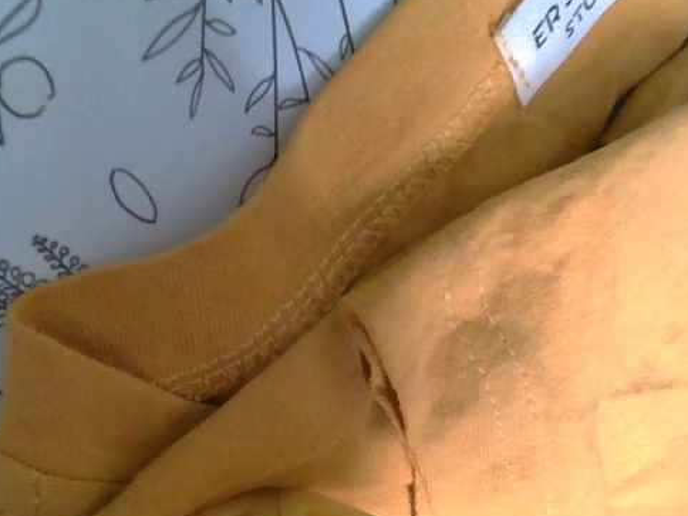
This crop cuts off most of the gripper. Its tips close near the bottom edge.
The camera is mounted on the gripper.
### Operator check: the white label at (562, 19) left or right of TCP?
right

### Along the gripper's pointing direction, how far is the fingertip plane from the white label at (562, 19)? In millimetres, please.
~30 millimetres

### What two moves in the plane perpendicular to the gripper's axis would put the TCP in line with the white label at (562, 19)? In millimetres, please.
right 45 millimetres and up 76 millimetres

